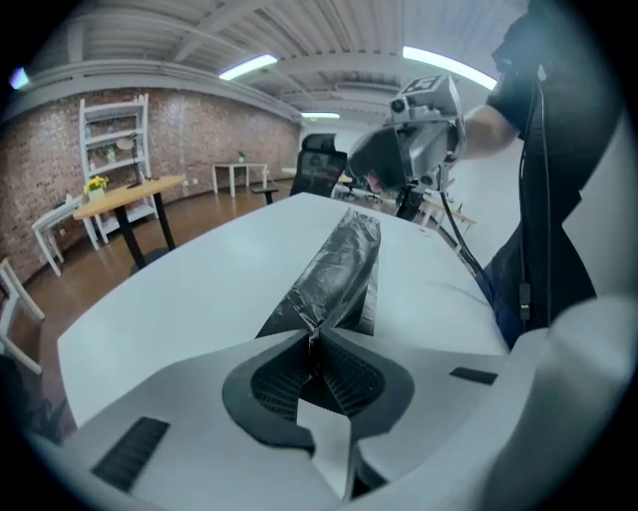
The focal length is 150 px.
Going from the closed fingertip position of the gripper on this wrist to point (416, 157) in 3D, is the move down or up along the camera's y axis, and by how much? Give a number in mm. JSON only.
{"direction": "up", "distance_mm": 141}

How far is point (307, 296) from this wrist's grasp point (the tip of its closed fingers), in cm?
5.2

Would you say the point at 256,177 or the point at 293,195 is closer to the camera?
the point at 293,195

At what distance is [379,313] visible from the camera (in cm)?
17.7

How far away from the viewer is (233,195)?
301.5 cm

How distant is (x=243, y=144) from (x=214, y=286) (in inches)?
188.10

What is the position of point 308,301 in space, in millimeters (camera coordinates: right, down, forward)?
(-8, 52, 154)

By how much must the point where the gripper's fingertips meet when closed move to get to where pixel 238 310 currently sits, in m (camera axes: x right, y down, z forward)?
(-0.095, 0.013, 0.044)

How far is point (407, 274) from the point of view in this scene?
253 mm

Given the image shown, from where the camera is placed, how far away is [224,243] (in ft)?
0.84

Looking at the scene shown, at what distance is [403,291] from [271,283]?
200 millimetres

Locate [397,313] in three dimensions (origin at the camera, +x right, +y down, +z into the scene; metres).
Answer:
(0.109, 0.083, 0.179)

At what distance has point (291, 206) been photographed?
47.2cm

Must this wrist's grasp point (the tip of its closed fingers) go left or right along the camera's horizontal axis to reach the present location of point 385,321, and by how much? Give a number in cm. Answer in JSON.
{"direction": "right", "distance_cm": 7.8}

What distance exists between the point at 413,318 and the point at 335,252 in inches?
6.22

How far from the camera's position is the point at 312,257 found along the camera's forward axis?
25.6 centimetres

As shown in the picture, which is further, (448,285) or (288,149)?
(288,149)

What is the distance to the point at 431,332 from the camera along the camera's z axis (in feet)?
0.51

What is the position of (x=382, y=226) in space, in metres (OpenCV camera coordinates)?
(0.210, -0.083, 0.450)

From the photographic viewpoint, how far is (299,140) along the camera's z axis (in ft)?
17.87

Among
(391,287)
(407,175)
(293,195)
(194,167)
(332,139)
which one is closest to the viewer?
(407,175)

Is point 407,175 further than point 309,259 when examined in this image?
No

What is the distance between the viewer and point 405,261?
0.954 ft

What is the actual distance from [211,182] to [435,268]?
4273 mm

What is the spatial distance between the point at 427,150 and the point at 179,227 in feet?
8.48

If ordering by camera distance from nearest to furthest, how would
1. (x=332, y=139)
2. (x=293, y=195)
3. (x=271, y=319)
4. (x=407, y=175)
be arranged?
(x=407, y=175) → (x=271, y=319) → (x=332, y=139) → (x=293, y=195)

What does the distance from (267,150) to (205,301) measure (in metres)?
5.55
